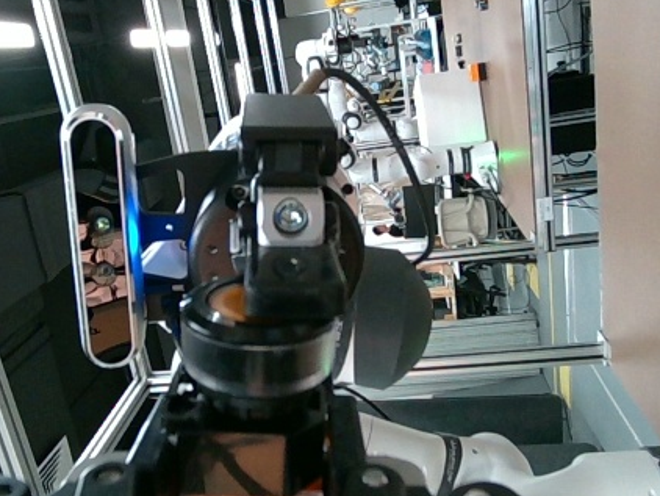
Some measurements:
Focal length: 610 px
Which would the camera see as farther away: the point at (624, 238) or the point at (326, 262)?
The point at (624, 238).
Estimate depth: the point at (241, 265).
176 millimetres.
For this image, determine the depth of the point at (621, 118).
1155 millimetres.
